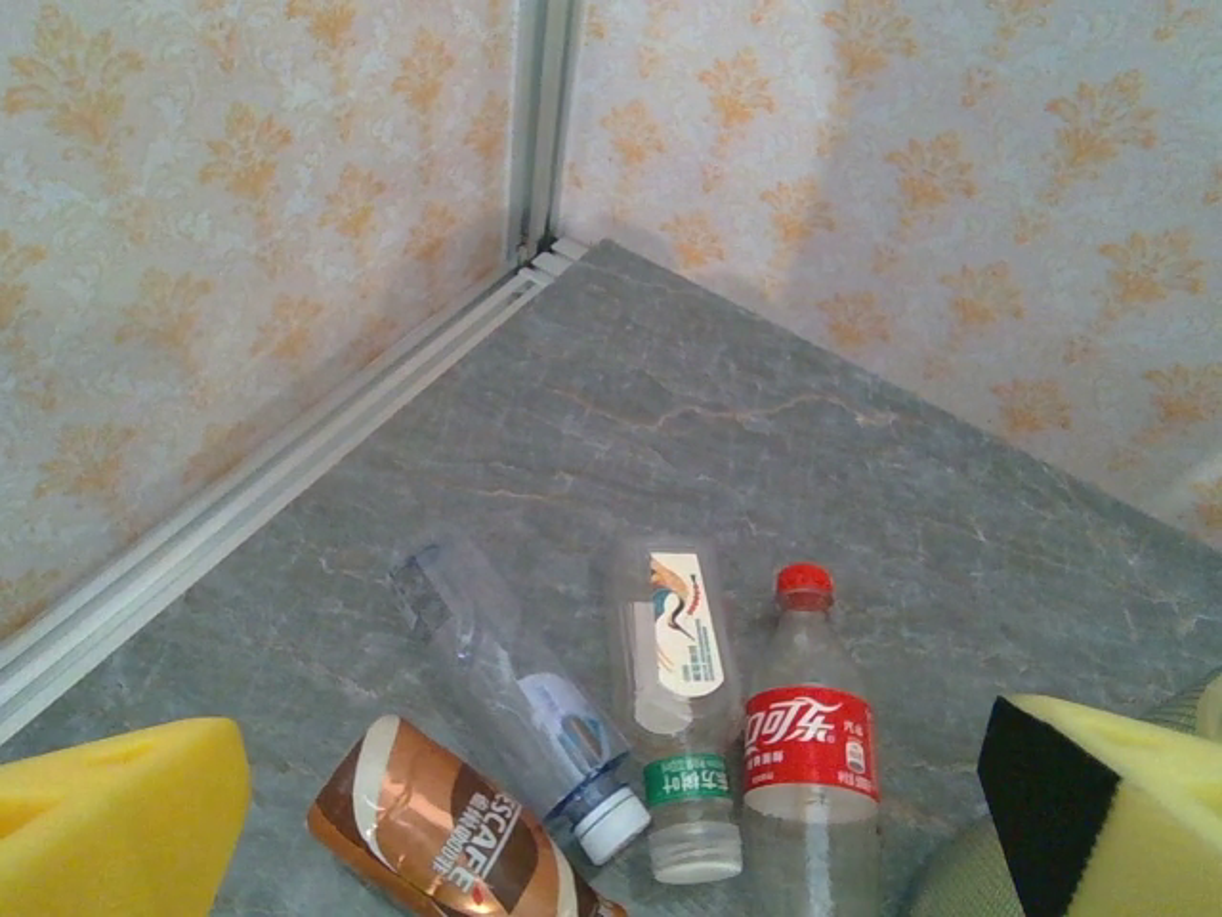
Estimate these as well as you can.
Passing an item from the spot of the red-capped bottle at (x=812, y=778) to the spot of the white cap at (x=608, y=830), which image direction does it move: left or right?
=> Left.
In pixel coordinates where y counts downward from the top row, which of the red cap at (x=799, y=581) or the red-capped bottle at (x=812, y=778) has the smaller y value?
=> The red cap.
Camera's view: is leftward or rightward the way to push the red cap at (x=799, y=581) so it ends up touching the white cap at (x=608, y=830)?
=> Leftward.
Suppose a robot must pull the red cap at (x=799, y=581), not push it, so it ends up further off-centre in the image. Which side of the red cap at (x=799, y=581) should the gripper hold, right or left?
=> Right.
